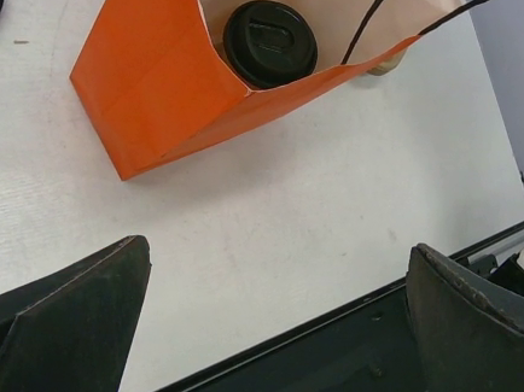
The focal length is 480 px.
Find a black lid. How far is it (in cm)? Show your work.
Position in the image: (272, 51)
Endpoints: (227, 55), (311, 30)
Size in pixels = sqrt((311 - 227)**2 + (55 - 30)**2) = 88 px
Physical size ~ 8.3 cm
Distance from the camera = focal length * physical size / size in pixels = 480 * 8.3 / 88 = 45.3 cm
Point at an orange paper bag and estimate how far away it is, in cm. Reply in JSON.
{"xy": [162, 98], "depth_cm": 31.8}
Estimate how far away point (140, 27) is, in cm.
29.9
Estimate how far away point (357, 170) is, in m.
0.622
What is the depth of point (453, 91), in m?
0.762
